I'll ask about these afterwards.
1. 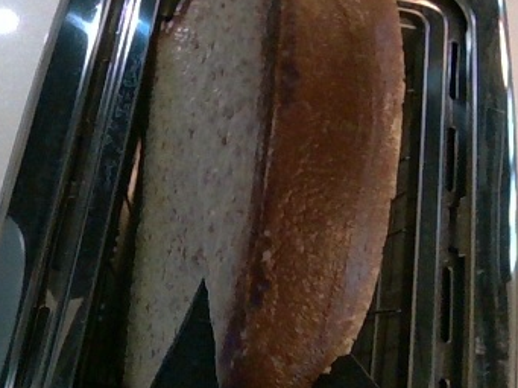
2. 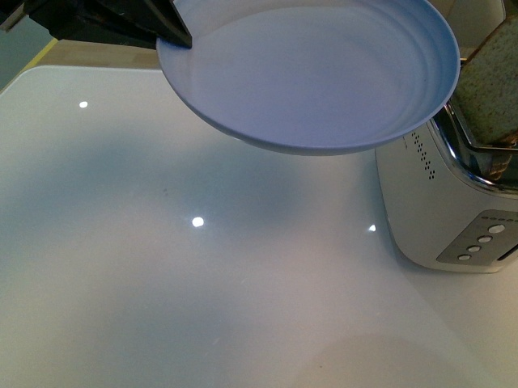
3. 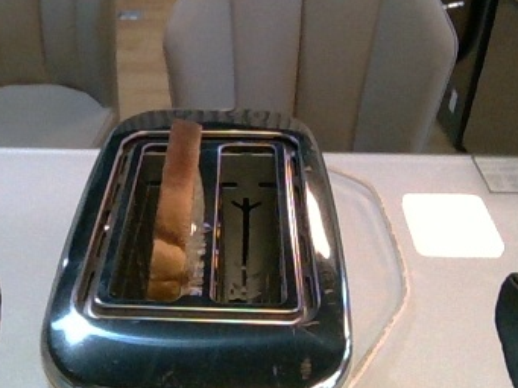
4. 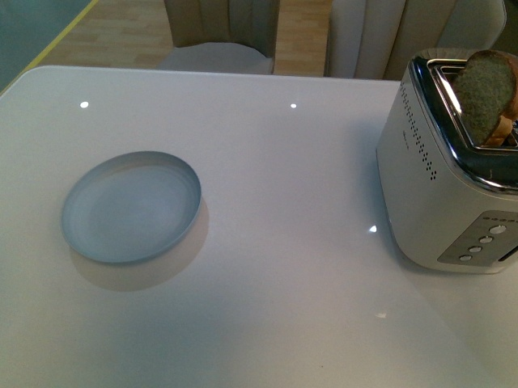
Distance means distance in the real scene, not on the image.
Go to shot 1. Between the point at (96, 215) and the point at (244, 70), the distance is 102 mm.
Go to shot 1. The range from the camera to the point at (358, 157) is 74 mm.
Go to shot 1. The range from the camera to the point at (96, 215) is 174 mm.
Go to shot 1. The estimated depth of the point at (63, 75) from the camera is 181 mm.
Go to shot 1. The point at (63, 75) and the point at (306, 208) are 133 mm apart.
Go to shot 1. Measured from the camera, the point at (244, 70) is 86 mm away.
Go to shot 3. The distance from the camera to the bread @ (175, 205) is 325 mm.
